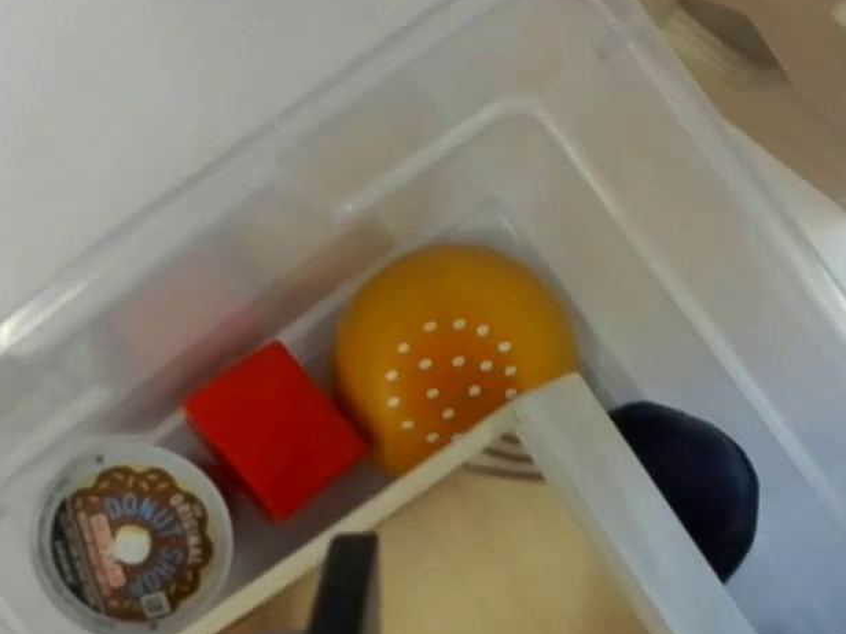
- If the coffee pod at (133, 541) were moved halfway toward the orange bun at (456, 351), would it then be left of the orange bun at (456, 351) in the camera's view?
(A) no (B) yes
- (B) yes
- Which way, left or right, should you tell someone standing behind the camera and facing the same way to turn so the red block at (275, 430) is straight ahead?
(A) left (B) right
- (A) left
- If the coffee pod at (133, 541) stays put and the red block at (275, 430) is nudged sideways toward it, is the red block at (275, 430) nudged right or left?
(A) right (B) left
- (B) left
